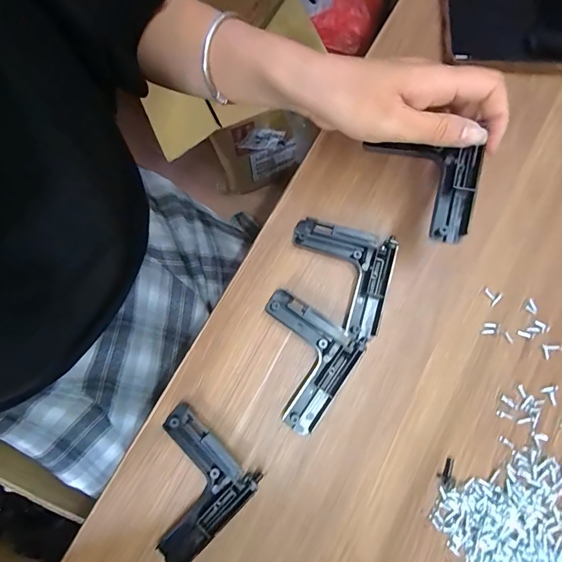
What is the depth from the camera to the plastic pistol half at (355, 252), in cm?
26.9
